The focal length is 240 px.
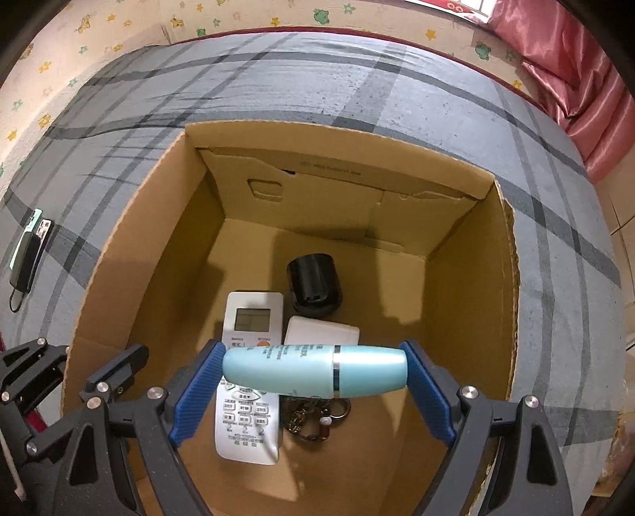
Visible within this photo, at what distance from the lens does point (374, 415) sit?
16.6 centimetres

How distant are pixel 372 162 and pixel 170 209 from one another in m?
0.136

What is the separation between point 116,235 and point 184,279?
8.5cm

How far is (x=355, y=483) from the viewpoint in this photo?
14.3cm

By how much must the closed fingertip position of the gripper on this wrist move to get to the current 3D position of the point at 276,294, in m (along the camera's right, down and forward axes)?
(-0.030, -0.021, 0.063)

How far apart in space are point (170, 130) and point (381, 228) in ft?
1.279

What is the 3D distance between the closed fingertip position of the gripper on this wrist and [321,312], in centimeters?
4.7

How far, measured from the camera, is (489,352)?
0.095 metres

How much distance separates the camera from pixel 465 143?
285 mm

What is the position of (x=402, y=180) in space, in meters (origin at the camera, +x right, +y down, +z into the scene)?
(0.057, -0.060, 0.141)

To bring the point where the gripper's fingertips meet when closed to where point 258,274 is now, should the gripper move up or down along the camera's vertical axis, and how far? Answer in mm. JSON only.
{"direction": "up", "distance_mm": 37}

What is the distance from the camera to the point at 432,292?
19.5cm

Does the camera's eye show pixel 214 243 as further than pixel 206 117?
No

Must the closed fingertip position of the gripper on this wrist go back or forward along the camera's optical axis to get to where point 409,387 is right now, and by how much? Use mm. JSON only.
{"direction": "back", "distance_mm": 35}

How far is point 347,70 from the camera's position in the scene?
36.5 centimetres

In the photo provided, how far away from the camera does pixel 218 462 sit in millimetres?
150

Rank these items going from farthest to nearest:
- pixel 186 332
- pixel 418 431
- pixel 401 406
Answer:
pixel 186 332 > pixel 401 406 > pixel 418 431

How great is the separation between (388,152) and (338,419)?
18.9cm

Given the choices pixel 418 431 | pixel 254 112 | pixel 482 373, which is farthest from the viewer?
pixel 254 112

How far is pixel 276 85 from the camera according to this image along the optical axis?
0.346m

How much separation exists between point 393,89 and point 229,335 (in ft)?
1.553

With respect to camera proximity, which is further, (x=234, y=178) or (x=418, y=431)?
(x=234, y=178)

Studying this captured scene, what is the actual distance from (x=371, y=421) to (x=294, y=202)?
18.7 centimetres

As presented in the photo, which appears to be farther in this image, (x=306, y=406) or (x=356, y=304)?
(x=356, y=304)

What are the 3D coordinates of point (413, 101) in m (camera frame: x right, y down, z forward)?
(0.176, -0.306, 0.324)

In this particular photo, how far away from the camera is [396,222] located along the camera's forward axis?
182 mm

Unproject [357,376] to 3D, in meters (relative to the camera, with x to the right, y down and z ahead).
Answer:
(0.019, 0.043, 0.096)
